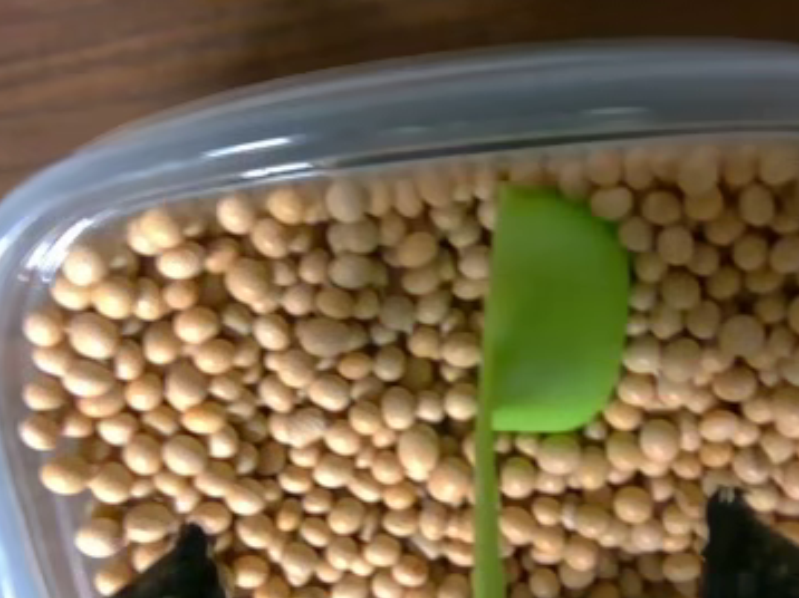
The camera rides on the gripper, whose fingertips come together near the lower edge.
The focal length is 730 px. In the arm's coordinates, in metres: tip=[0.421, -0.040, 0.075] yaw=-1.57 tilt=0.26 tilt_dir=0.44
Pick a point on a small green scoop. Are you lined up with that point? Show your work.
Small green scoop: pixel (561, 277)
Spot straight below the gripper: (463, 491)
Gap right in the picture ≈ 0.015 m
Gap up in the picture ≈ 0.038 m
Picture right, in the arm's axes = (cos(yaw), sin(yaw)) = (cos(-1.57), sin(-1.57)) = (0.001, -1.000)
Picture up, in the arm's axes = (-sin(yaw), cos(yaw)) = (1.000, 0.001)
Move = gap right · picture right + gap up · picture up = 0.015 · (0.001, -1.000) + 0.038 · (1.000, 0.001) = (0.038, -0.015) m
Target = tip + move = (0.421, -0.040) + (0.038, -0.015) = (0.459, -0.055) m
Distance to move = √(0.038² + (-0.015)²) = 0.041 m
Lined up (within 0.02 m)? 0.041 ≥ 0.02, so no
